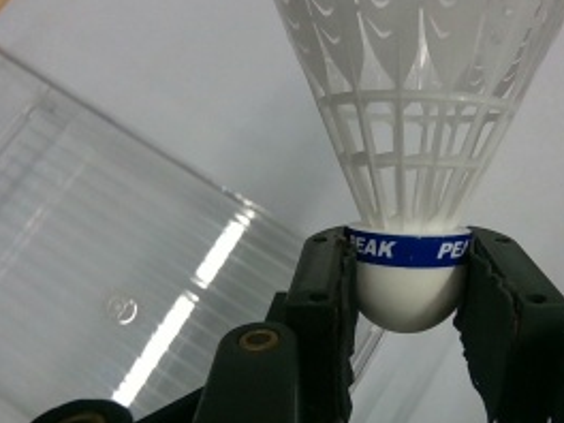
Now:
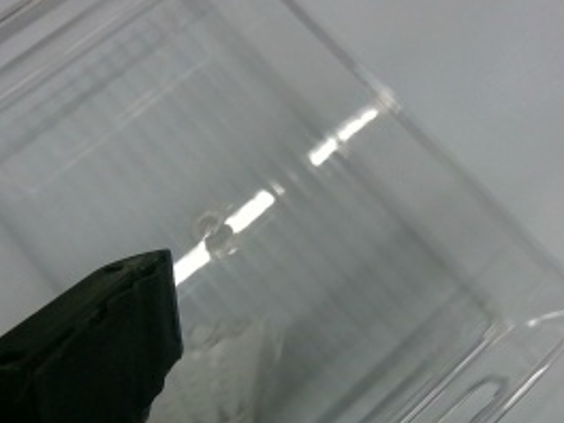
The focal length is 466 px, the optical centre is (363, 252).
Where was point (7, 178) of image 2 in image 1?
out of view
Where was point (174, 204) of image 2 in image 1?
[85, 295]
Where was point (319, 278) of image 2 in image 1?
[223, 322]
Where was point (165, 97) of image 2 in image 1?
[53, 206]
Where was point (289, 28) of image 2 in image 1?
[144, 115]
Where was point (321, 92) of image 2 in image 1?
[185, 163]
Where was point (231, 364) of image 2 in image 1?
hidden
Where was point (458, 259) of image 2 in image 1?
hidden
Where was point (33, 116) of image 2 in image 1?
out of view
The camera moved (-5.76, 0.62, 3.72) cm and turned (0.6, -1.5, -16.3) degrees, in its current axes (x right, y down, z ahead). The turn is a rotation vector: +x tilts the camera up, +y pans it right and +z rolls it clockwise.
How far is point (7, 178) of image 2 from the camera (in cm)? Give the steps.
Match in image 1: out of view, so can't triangulate
Depth by eye ≈ 22.4 cm
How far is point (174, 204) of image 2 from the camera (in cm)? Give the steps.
Match in image 1: (85, 295)
Lens distortion: small
Without the rotation = (85, 295) rotated by (-0.6, 1.5, 16.3) degrees = (100, 222)
Parallax in x = 100 − 174 = -74 px
Pixels from centre = 100 − 363 = -263 px
Depth = (focal length × move right − pixels from centre × move ahead) / parallax = (466 × (-5.76) − (-263) × 3.72) / (-74) = (-2684.16 − (-978.36)) / (-74) = -1705.8 / (-74) = 23.1 cm
